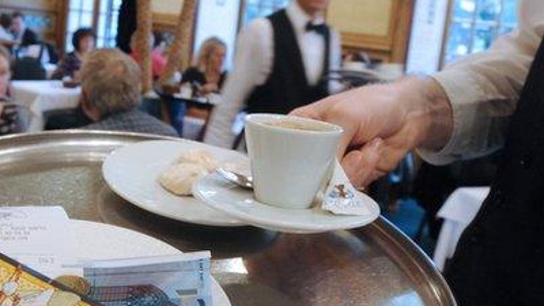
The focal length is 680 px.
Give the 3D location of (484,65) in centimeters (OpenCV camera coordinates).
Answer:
(33, -13, 106)

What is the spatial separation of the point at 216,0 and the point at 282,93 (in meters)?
6.96

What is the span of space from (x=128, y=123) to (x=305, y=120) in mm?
2206

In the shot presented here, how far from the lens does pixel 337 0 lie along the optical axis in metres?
9.04

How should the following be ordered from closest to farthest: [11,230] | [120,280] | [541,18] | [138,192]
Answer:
[120,280]
[11,230]
[138,192]
[541,18]

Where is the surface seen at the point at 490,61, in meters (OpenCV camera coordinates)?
(0.34, -0.14, 1.07)

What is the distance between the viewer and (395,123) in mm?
985

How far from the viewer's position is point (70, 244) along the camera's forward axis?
2.40 feet

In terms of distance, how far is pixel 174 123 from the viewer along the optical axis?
236 inches

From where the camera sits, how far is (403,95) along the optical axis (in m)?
0.99

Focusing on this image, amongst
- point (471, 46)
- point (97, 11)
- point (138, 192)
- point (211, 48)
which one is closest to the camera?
point (138, 192)

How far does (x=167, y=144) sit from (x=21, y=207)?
33 centimetres

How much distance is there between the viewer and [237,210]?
2.33 feet

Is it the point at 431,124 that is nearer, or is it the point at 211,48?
the point at 431,124

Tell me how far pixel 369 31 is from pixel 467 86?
799 cm

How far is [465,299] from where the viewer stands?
0.95 meters

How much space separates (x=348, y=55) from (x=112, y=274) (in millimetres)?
8280

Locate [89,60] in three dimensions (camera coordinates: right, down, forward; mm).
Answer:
(-846, -427, 3079)

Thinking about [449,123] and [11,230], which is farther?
[449,123]

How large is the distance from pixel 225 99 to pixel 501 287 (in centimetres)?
291

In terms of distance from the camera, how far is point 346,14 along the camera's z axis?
29.6ft

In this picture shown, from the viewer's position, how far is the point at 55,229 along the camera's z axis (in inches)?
29.8

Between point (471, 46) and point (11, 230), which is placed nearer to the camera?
point (11, 230)
